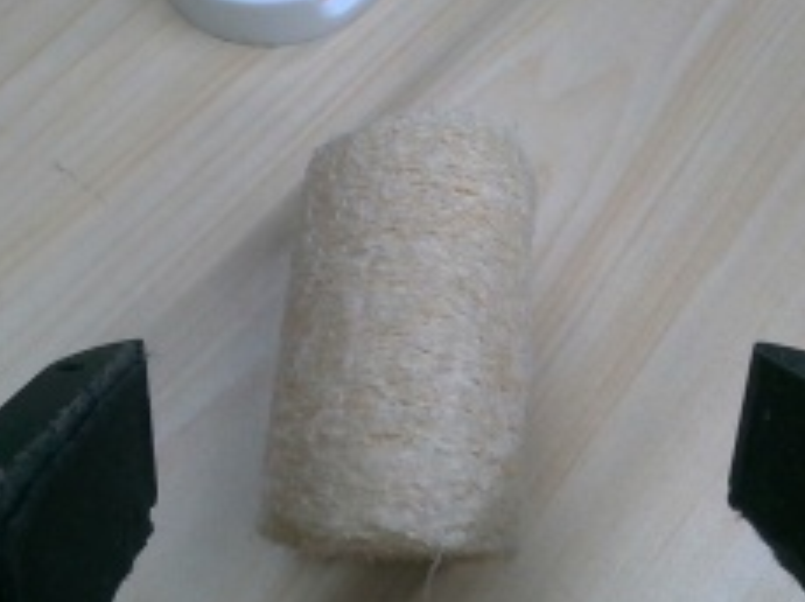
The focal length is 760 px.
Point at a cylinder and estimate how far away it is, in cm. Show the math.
Pixel: (400, 337)
Edge pixels: (383, 556), (428, 114)
Apparent span = sqrt((428 - 383)**2 + (556 - 114)**2) = 444 px
Real span ~ 7.9 cm
Depth = focal length * real span / apparent span = 760 * 7.9 / 444 = 13.5 cm
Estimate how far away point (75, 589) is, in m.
0.07
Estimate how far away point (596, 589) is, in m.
0.16
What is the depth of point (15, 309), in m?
0.18
